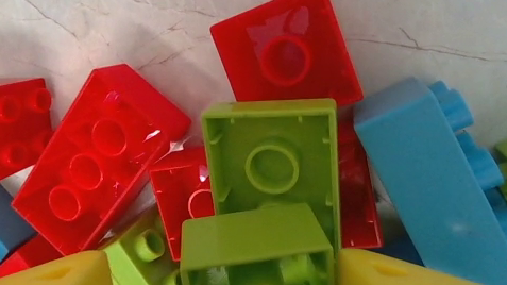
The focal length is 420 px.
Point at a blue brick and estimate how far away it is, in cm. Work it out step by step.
Position in the image: (435, 173)
Edges: (404, 221), (499, 173)
Span in the image = √((499 − 404)² + (221 − 173)²) = 106 px
True span ≈ 2.4 cm
Depth = focal length × true span / span in the image = 420 × 2.4 / 106 = 9.5 cm
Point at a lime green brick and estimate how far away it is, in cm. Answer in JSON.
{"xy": [257, 267], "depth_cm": 9.1}
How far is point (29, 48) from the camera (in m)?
0.161
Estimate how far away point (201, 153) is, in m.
0.129
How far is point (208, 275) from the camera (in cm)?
9.6
